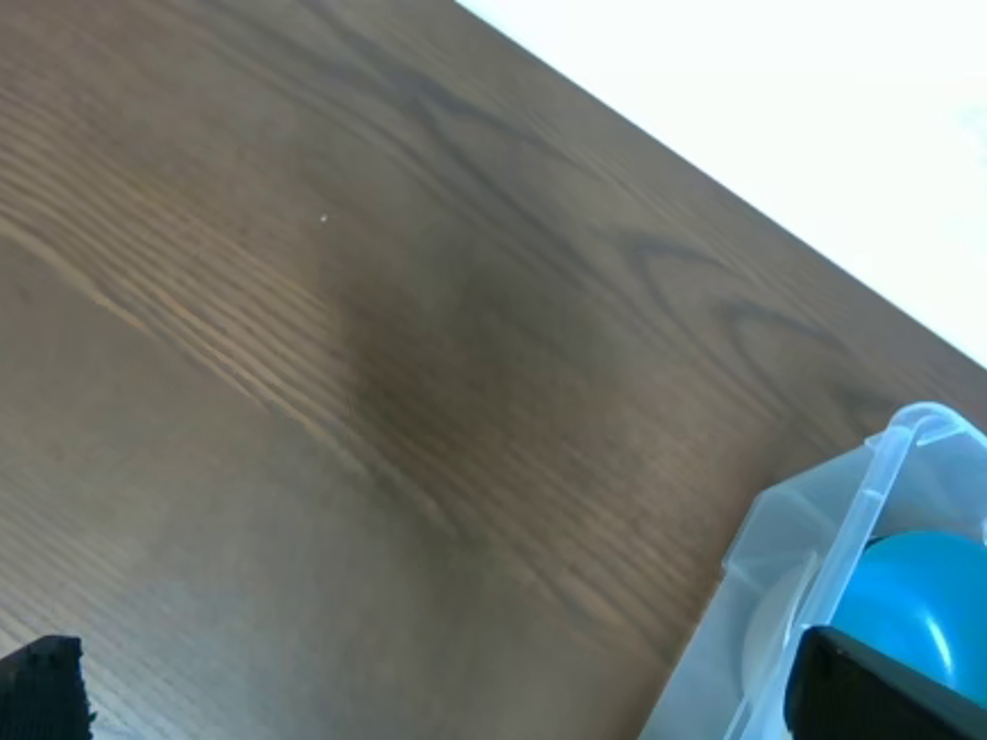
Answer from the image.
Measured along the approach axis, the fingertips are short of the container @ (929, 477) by 27.8 centimeters.
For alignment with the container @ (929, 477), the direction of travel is right.
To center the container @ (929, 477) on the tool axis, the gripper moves 28.3 centimeters right and 14.1 centimeters down.
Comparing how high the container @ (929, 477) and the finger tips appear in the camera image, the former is higher.
